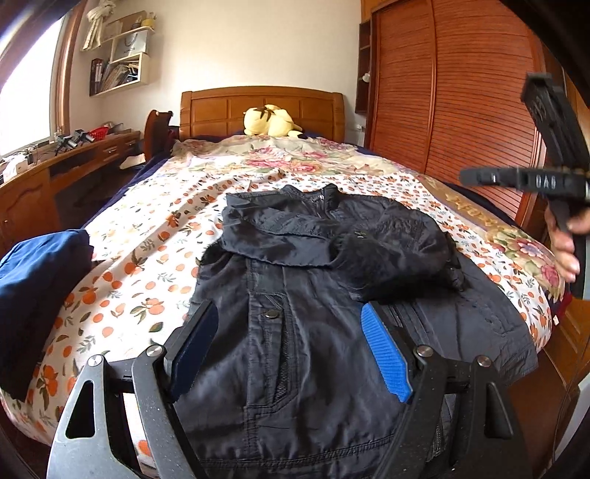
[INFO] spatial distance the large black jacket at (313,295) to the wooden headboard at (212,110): 1.88 metres.
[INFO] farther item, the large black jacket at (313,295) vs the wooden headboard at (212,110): The wooden headboard.
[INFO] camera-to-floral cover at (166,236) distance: 0.44 metres.
